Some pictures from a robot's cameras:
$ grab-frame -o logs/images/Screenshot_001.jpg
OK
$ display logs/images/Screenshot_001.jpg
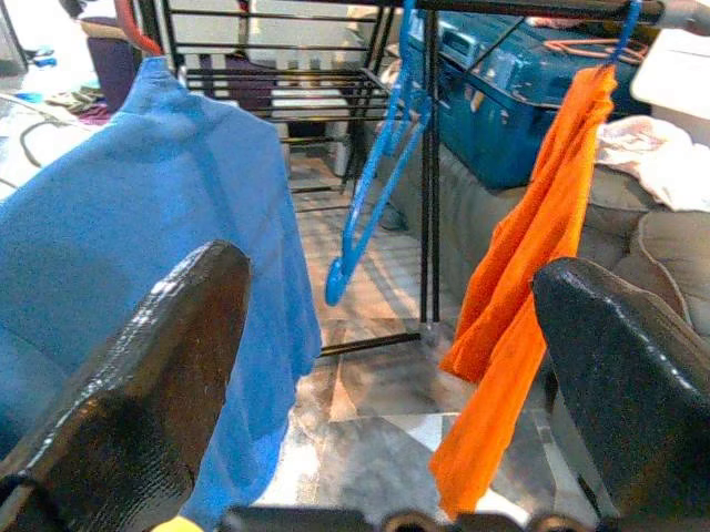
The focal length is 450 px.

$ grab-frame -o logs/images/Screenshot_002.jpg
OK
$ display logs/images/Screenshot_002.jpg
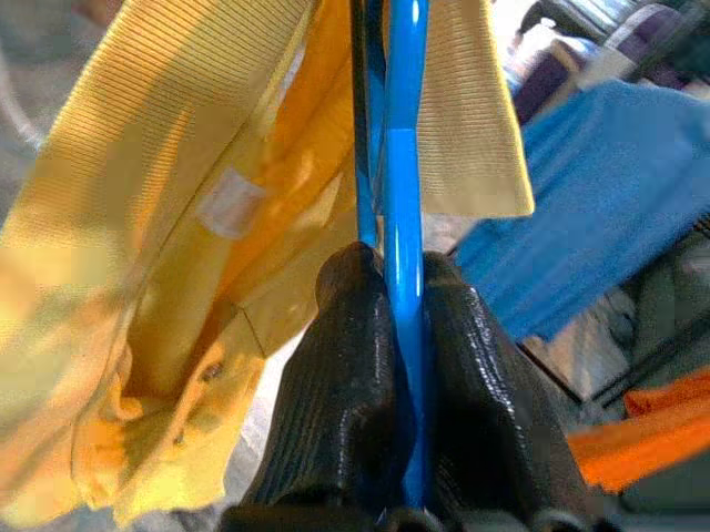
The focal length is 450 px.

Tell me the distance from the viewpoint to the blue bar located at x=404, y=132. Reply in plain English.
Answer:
3 in, roughly.
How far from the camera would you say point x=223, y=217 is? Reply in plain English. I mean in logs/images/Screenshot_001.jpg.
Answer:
About 16 in.
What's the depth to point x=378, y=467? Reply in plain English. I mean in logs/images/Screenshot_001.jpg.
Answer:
The camera is 35 in from point x=378, y=467.
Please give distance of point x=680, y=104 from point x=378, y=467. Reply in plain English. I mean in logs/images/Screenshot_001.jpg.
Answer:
I'd say 33 in.
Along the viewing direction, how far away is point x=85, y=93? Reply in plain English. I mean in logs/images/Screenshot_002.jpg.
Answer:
It's 4 in away.
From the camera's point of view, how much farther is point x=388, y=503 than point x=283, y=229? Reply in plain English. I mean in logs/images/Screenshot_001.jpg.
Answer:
Looks like 14 in.
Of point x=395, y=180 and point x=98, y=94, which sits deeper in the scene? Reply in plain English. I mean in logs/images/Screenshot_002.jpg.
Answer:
Point x=98, y=94 lies farther out.
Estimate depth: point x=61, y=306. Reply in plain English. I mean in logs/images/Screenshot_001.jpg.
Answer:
Looks like 11 in.
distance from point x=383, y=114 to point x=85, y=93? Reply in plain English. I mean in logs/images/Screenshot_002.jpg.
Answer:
It's about 3 in.
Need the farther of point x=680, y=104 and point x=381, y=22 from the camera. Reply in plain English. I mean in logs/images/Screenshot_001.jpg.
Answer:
Point x=381, y=22 is deeper.
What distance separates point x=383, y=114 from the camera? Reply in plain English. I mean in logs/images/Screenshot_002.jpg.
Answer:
I'd estimate 4 in.
